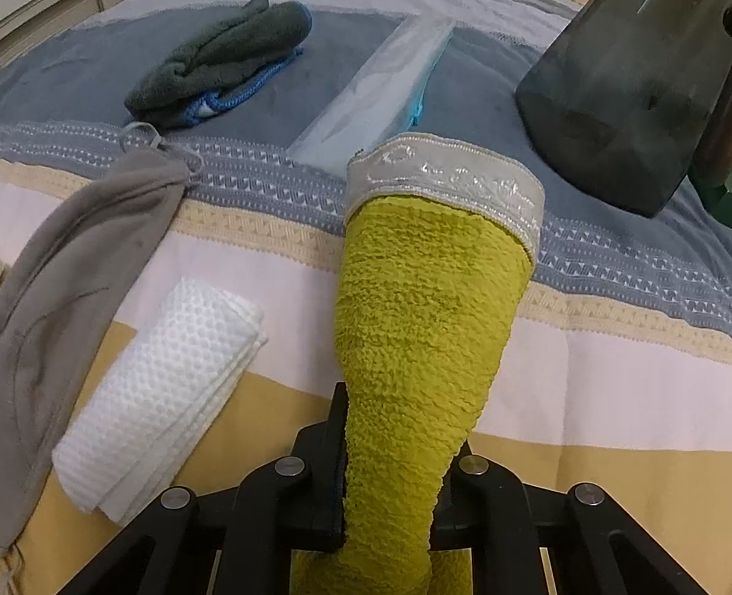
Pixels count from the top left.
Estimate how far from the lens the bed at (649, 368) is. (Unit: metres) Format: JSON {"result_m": 0.159}
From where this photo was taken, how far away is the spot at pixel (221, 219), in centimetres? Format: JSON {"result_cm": 18.7}
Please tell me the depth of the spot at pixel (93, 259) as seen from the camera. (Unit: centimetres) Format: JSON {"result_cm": 15.4}
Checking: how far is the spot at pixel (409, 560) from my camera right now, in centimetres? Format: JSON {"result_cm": 6.8}
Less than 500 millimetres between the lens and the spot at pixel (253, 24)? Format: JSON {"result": true}
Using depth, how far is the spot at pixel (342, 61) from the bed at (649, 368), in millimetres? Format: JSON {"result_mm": 320}
